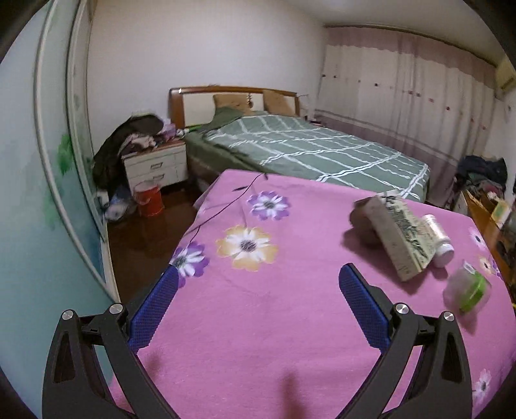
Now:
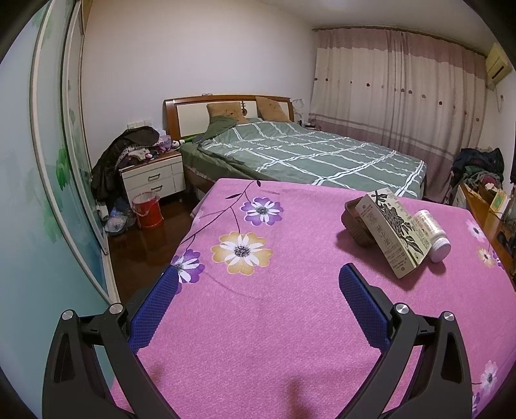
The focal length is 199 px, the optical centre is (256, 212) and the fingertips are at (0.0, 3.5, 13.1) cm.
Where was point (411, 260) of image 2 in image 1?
[416, 264]
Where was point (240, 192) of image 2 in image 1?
[247, 185]
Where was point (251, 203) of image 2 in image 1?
[257, 196]
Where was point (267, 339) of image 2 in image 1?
[272, 338]
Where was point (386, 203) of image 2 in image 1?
[395, 205]
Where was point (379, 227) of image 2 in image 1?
[387, 229]
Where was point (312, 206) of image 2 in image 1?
[319, 203]
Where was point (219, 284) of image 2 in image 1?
[224, 279]
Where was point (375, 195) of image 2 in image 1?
[384, 196]
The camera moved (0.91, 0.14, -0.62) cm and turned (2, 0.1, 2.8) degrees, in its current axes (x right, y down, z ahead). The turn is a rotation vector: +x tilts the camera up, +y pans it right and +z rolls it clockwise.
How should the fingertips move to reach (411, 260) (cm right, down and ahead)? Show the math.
Match in image 1: (416, 264)
Lens distortion: too large to triangulate
Depth by eye ~ 17.5 cm
Right of the camera ~ 18.1 cm
Down from the camera ~ 5.6 cm
Offset = (right, down, depth) - fingertips = (18.1, 5.6, 17.5) - (0.0, 3.5, 13.1) = (18.1, 2.1, 4.4) cm
Between the fingers? no
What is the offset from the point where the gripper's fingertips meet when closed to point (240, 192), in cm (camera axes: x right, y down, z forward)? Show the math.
Match in image 1: (247, 185)
Lens distortion: small
Without the rotation = (247, 185) rotated by (-2, -0.1, -2.8) degrees = (246, 193)
Shift in x = 246 - 240 = 6 px, too small to triangulate
Depth by eye ~ 34.8 cm
Right of the camera = (x - centre x) * depth / focal length = (240 - 256) * 34.8 / 199 = -2.8 cm
Down from the camera = (y - centre y) * depth / focal length = (192 - 212) * 34.8 / 199 = -3.5 cm
Offset = (right, down, depth) - fingertips = (-2.8, -3.5, 34.8) - (0.0, 3.5, 13.1) = (-2.8, -7.0, 21.7) cm
Between the fingers? no
